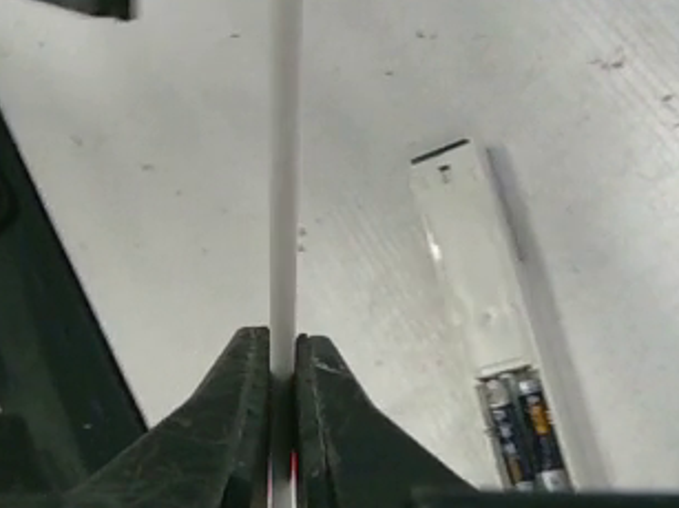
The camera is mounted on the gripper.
- Tell me the distance between point (262, 36) and point (671, 259). Measure in metres. Number only.
= 0.213
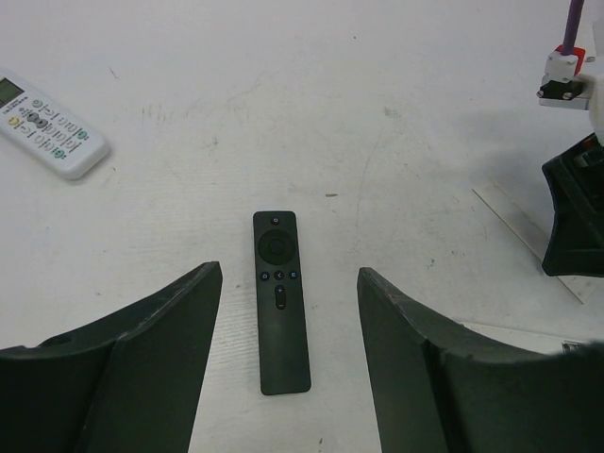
- Tell me the distance between point (354, 226) and point (445, 288). Measure in metres. Number only.
= 0.100
